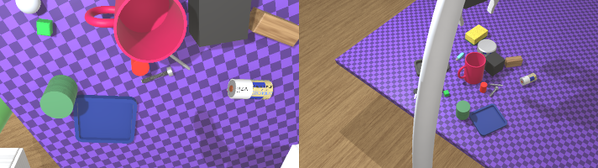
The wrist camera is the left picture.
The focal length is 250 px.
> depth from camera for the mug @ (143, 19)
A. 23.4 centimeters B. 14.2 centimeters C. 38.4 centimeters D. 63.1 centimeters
C
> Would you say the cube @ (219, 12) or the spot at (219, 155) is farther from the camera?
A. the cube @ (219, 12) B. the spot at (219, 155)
B
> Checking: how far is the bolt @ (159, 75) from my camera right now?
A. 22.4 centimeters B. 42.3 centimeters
B
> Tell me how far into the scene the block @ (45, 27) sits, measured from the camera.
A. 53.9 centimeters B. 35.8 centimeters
B
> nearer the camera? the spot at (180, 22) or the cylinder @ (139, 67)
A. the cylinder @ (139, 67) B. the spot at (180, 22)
B
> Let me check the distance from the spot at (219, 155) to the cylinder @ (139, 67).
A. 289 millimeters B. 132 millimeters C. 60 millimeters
A
